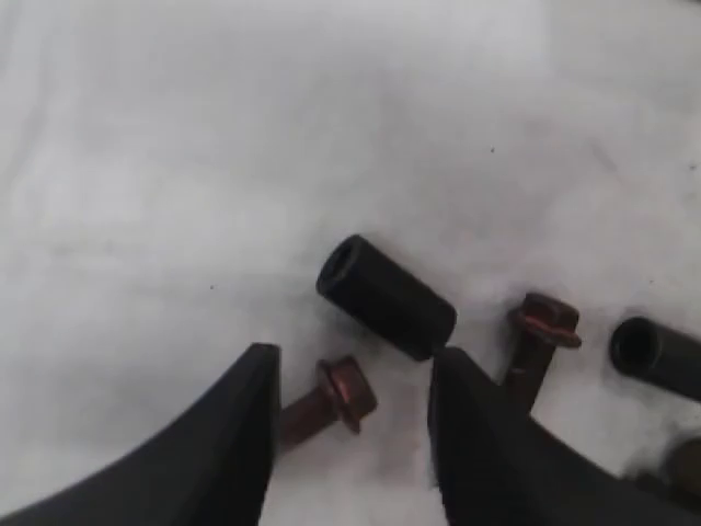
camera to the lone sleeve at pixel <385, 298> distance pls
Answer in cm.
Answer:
The depth is 14.0 centimeters.
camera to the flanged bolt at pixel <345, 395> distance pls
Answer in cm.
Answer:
The depth is 13.7 centimeters.
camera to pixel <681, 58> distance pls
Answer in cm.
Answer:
The depth is 16.5 centimeters.
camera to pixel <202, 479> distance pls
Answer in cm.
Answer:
The depth is 6.8 centimeters.
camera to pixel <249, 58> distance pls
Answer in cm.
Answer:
The depth is 13.7 centimeters.
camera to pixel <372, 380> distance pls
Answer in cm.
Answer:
The depth is 15.7 centimeters.
